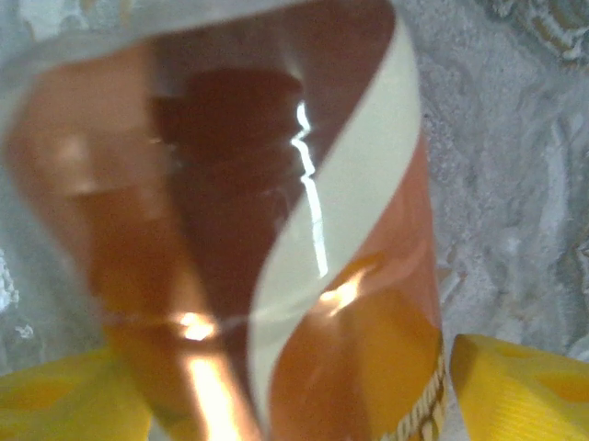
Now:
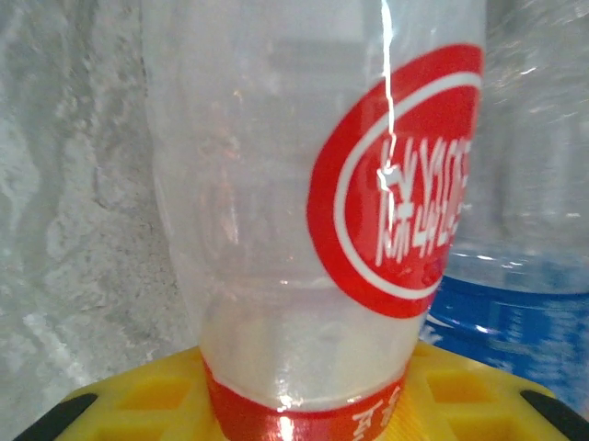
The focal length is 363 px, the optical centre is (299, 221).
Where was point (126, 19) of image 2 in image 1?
out of view
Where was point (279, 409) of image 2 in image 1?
out of view
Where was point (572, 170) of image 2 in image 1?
out of view
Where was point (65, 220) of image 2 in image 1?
out of view
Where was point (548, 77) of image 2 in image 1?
out of view
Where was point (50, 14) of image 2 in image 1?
out of view
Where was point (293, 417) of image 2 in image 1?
out of view
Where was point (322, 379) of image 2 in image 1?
out of view
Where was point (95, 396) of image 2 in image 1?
on the gripper
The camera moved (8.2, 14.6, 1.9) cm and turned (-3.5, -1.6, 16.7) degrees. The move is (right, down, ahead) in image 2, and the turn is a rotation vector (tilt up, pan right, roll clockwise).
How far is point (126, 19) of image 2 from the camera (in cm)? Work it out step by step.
Same point in image 1: out of view, so can't triangulate
Depth ~ 11.0 cm
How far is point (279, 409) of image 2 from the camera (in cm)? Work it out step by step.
Same point in image 1: out of view, so can't triangulate
Depth ~ 5.6 cm
